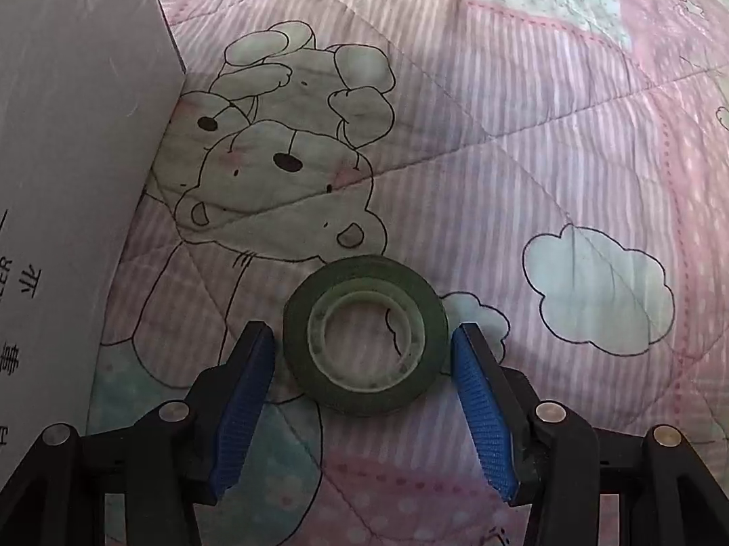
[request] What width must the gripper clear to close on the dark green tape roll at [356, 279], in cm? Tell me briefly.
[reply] Around 4.9 cm, I'd say.
